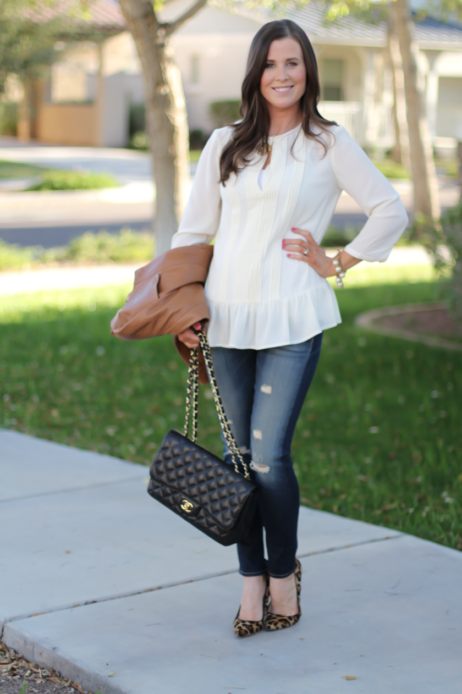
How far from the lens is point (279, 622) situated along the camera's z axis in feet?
9.92

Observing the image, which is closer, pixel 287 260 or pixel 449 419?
pixel 287 260

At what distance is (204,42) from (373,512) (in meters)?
31.4

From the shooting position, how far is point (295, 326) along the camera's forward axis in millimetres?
2820

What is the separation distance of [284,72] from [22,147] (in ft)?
108

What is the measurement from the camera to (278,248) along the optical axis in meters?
2.86

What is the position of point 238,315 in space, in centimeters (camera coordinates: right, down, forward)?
(3, -11, 285)

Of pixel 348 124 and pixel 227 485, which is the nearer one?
pixel 227 485

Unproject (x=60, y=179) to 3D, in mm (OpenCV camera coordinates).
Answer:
(-4190, -4109, 21047)

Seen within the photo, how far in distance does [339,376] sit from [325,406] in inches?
29.5

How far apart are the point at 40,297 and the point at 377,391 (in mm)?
4746

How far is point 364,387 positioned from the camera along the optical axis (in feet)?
21.4

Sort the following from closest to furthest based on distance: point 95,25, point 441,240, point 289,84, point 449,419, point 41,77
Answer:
1. point 289,84
2. point 449,419
3. point 441,240
4. point 41,77
5. point 95,25

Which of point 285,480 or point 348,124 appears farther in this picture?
point 348,124

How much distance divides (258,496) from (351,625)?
597 mm

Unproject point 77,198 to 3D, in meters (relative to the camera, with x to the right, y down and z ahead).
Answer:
(-3.58, -3.46, 20.05)

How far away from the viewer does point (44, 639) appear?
290 centimetres

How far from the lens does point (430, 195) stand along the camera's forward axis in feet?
49.3

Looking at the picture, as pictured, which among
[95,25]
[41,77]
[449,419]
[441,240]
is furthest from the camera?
[95,25]

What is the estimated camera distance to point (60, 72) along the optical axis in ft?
118

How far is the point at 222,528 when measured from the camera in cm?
279

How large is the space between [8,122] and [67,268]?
29098mm

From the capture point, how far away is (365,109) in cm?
3269
